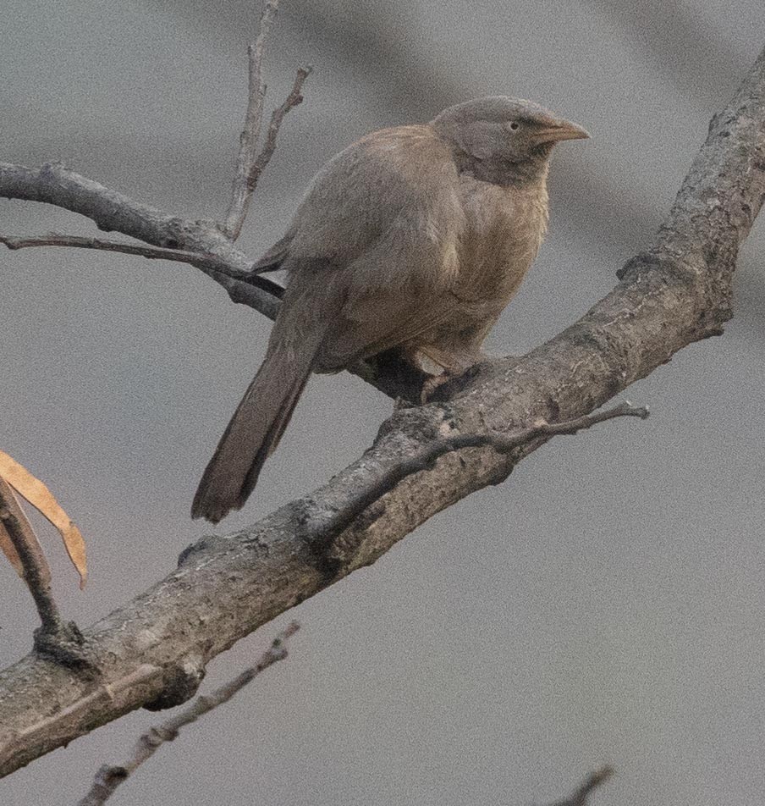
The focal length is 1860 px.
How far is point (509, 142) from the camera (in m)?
0.91
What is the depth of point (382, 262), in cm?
84.8
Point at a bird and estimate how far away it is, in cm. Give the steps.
Position in the image: (394, 265)
Edges: (191, 512), (540, 106)
Apparent size = sqrt((540 - 191)^2 + (512 - 106)^2) = 535 px
Physical size: about 24.9 cm
Distance from the camera = focal length * physical size / apparent size = 1860 * 24.9 / 535 = 86.6 cm
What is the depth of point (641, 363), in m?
0.87
